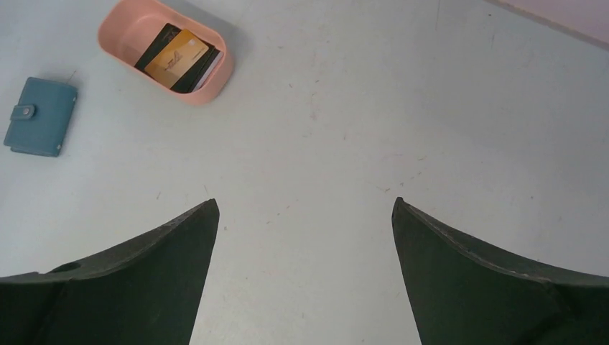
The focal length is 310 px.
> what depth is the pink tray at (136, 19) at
45.9 cm
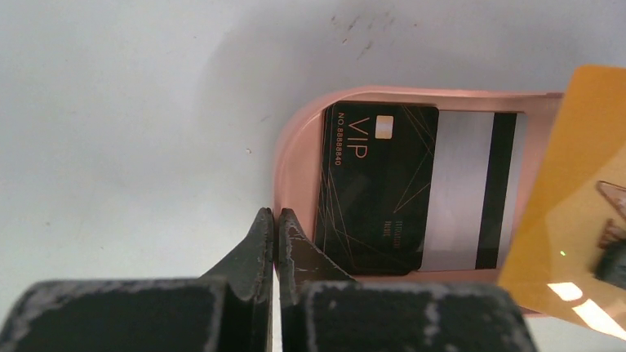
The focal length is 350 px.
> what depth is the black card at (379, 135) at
17.2 cm
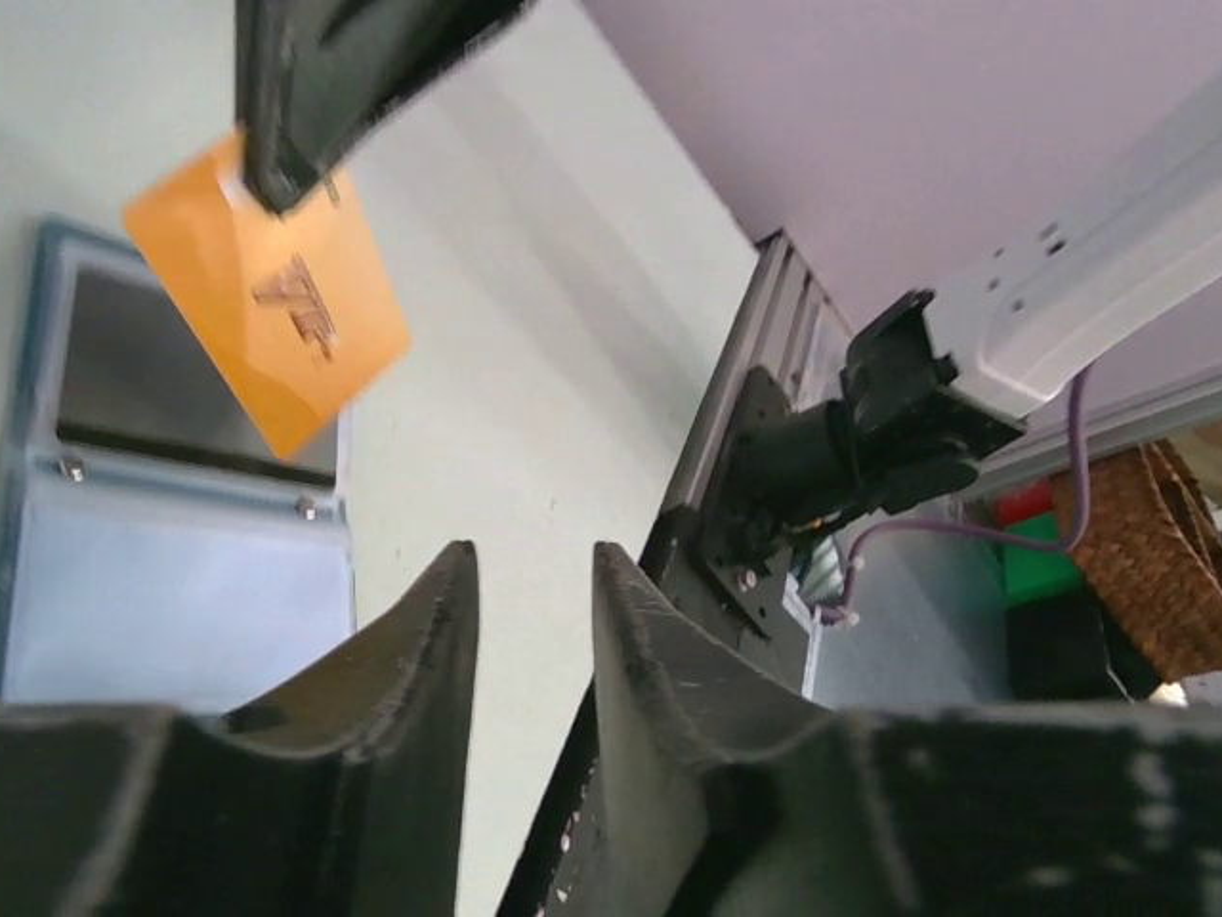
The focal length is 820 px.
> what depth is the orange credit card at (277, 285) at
19.9 cm
